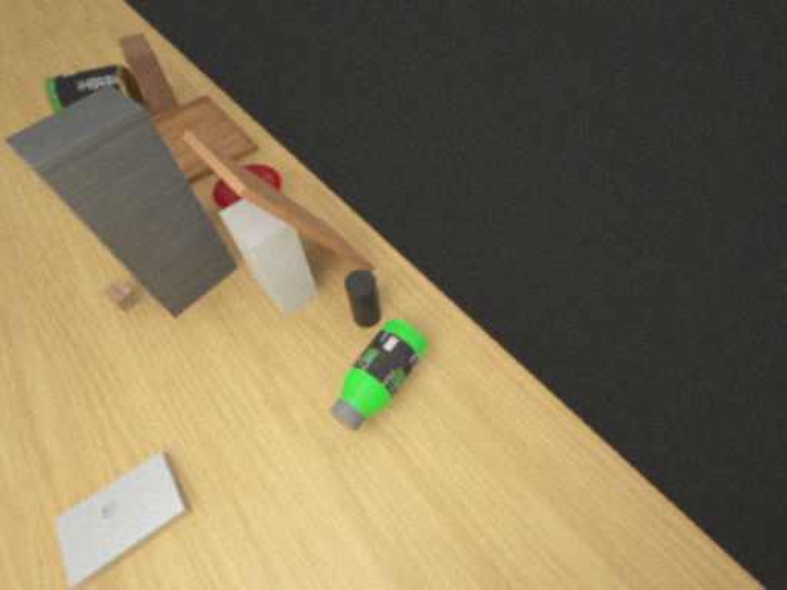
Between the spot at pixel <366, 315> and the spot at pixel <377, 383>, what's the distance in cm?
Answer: 8
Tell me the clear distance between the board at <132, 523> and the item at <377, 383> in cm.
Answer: 14
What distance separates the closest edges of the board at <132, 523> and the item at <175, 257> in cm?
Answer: 15
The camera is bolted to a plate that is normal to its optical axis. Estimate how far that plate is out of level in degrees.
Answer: 34
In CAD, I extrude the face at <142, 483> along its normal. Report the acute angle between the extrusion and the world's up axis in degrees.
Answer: 0
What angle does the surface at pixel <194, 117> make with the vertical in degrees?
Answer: 89
